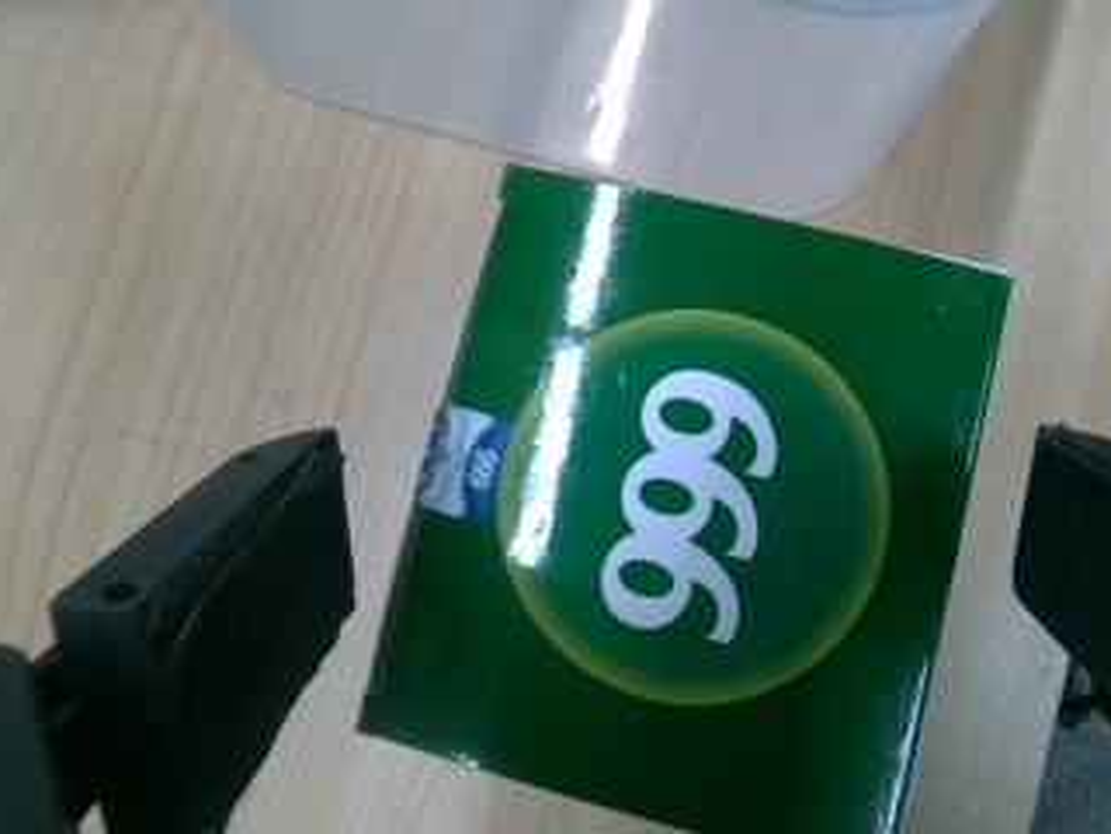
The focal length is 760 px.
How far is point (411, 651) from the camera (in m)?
0.107
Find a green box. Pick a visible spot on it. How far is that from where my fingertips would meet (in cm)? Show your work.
Where the fingertips would meet: pixel (668, 467), depth ≈ 11.4 cm
Green box: pixel (661, 620), depth ≈ 10.5 cm
Forward = object depth − fingertip depth = 10.5 − 11.4 = -0.9 cm
Right of the fingertips ≈ -0.2 cm
Down from the fingertips ≈ 2.1 cm
Distance = √(forward² + right² + down²) = √((-0.9)² + (-0.2)² + 2.1²) = 2.3 cm
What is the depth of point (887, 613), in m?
0.103
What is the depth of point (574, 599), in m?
0.106
